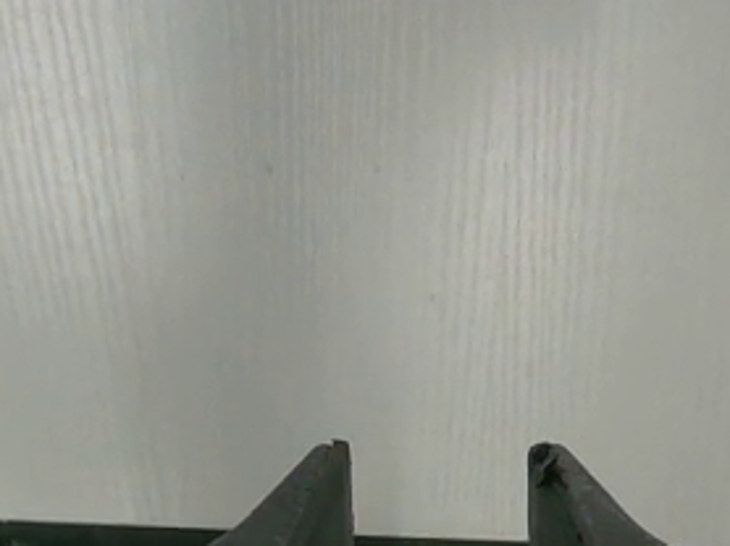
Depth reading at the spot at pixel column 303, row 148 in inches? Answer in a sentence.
The spot at pixel column 303, row 148 appears at a camera distance of 12.1 inches.
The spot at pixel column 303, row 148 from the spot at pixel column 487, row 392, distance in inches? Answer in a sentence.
Going straight from the spot at pixel column 303, row 148 to the spot at pixel column 487, row 392 covers 3.9 inches.
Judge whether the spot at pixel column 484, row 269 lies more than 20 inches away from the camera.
no
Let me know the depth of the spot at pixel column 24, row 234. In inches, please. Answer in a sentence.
The spot at pixel column 24, row 234 has a depth from the camera of 13.0 inches.
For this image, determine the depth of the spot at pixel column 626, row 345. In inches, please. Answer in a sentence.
The image puts the spot at pixel column 626, row 345 at a depth of 12.8 inches.
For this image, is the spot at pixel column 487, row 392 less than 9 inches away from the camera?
no
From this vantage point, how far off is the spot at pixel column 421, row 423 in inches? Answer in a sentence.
From the viewpoint of this photo, the spot at pixel column 421, row 423 is 13.6 inches away.
